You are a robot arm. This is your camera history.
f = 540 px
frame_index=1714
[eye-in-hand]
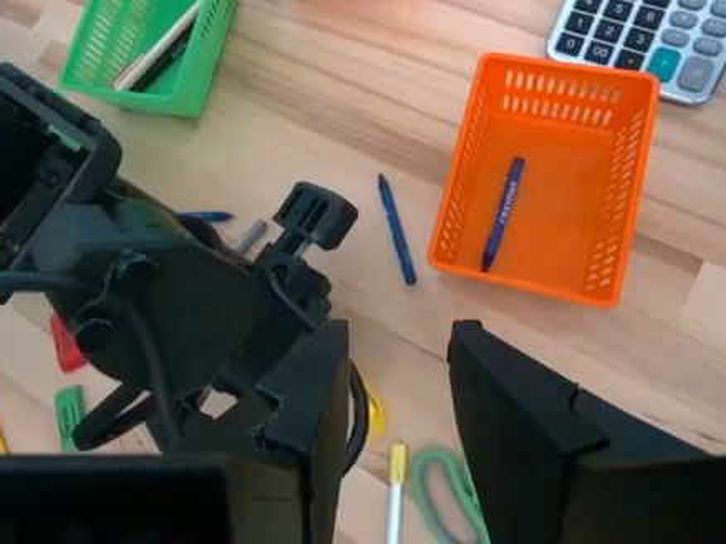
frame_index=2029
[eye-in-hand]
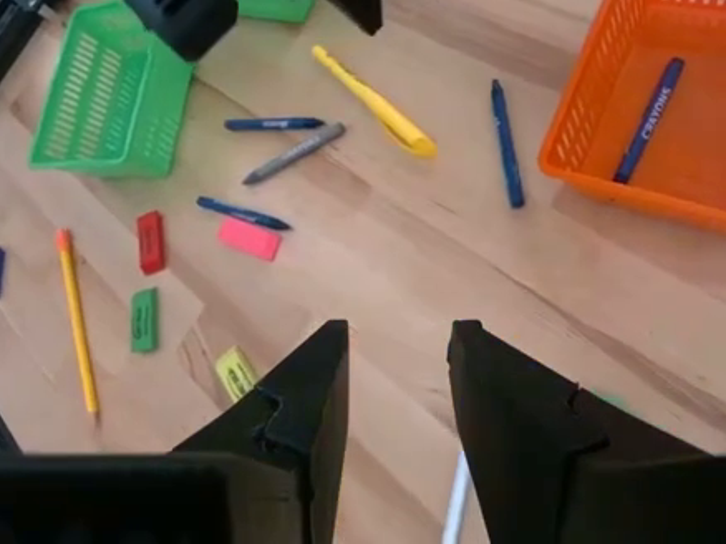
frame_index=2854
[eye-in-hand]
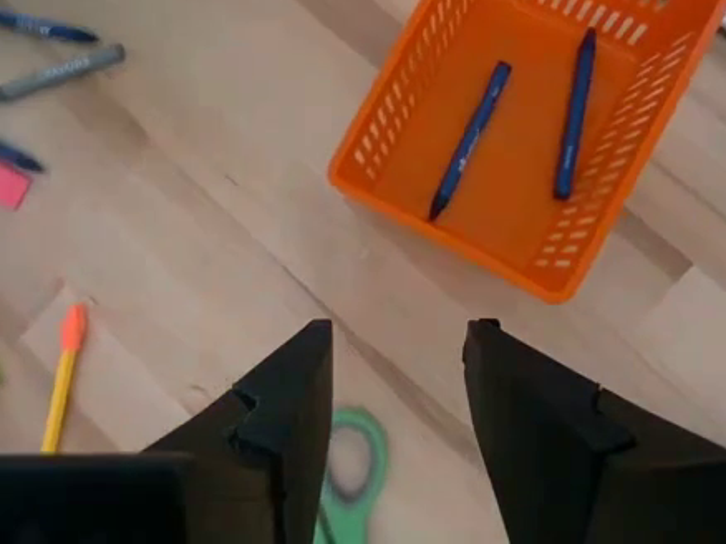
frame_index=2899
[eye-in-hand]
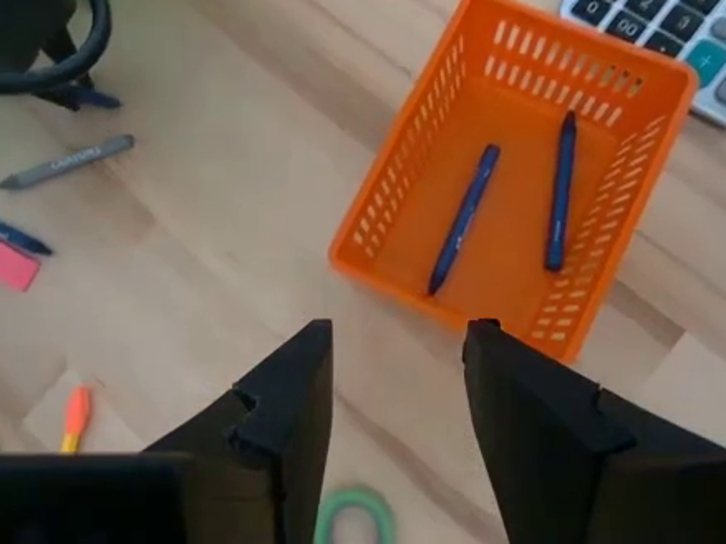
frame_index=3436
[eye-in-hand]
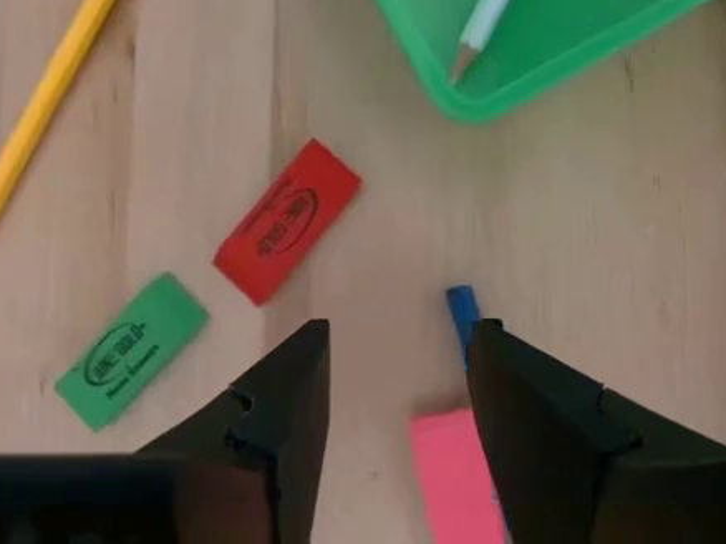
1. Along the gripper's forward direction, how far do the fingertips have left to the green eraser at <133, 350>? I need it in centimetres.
Roughly 4.6cm.
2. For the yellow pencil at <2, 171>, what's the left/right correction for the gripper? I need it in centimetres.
Left: 12.3cm.
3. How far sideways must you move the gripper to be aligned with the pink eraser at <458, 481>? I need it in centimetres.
Right: 1.9cm.
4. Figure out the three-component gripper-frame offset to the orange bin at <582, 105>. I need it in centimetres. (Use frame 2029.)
Right: 11.1cm, up: 2.8cm and forward: 19.9cm.
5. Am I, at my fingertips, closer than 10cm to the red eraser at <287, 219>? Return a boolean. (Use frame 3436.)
True
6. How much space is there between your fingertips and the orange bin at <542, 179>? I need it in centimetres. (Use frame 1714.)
Roughly 31.2cm.
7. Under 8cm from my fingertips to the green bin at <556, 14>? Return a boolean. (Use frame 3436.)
False
